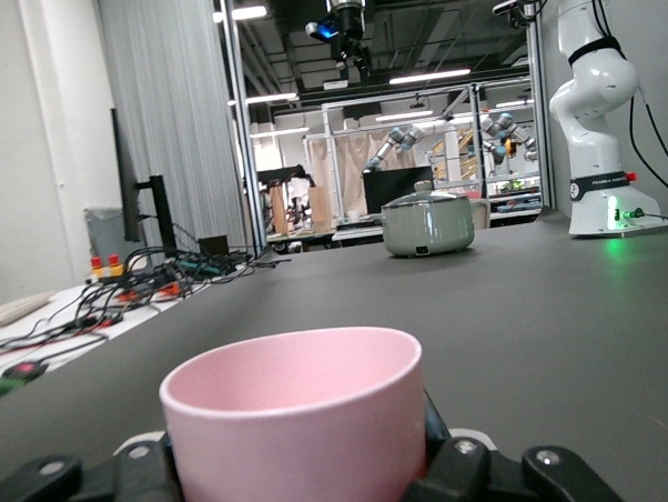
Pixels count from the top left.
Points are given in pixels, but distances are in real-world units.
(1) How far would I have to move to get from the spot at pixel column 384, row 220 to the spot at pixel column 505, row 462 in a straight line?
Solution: 107.5 cm.
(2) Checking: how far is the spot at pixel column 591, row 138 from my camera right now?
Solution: 99.2 cm.
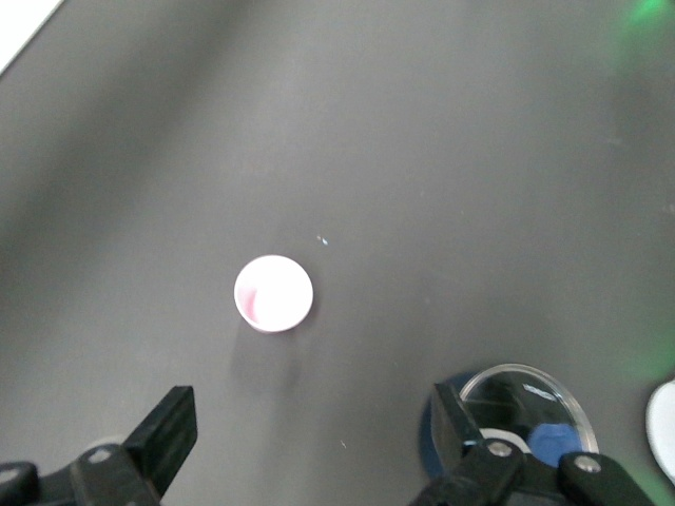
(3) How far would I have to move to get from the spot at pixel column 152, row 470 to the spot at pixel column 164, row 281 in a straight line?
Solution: 37.8 cm.
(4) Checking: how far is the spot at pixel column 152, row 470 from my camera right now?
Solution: 11.6 cm.
